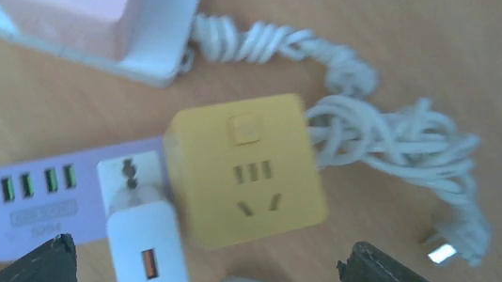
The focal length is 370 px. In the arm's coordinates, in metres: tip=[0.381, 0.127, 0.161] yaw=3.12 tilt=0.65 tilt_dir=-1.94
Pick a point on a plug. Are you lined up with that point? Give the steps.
Plug: at (142, 227)
Going straight down, the gripper lands at: (174, 232)
Offset right in the picture ~ -0.014 m
Offset up in the picture ~ 0.003 m
Picture right, in the arm's axes = (cos(yaw), sin(yaw)) = (cos(3.12), sin(3.12)) = (-1.000, 0.022)
Picture up, in the arm's axes = (-sin(yaw), cos(yaw)) = (-0.022, -1.000)
Move = offset right * picture right + offset up * picture up = -0.014 * (-1.000, 0.022) + 0.003 * (-0.022, -1.000) = (0.014, -0.003) m
New position = tip + move = (0.381, 0.127) + (0.014, -0.003) = (0.395, 0.124) m
Distance to move = sqrt(0.014**2 + (-0.003)**2) = 0.014 m
Lined up (within 0.02 m)? 0.014 < 0.02, so yes
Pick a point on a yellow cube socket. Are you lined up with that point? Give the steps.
Yellow cube socket: at (244, 175)
Going straight down, the gripper lands at: (174, 232)
Offset right in the picture ~ 0.027 m
Offset up in the picture ~ 0.024 m
Picture right, in the arm's axes = (cos(yaw), sin(yaw)) = (cos(3.12), sin(3.12)) = (-1.000, 0.022)
Picture up, in the arm's axes = (-sin(yaw), cos(yaw)) = (-0.022, -1.000)
Move = offset right * picture right + offset up * picture up = 0.027 * (-1.000, 0.022) + 0.024 * (-0.022, -1.000) = (-0.028, -0.023) m
New position = tip + move = (0.381, 0.127) + (-0.028, -0.023) = (0.353, 0.104) m
Distance to move = sqrt((-0.028)**2 + (-0.023)**2) = 0.036 m
Lined up (within 0.02 m)? 0.036 >= 0.02, so no
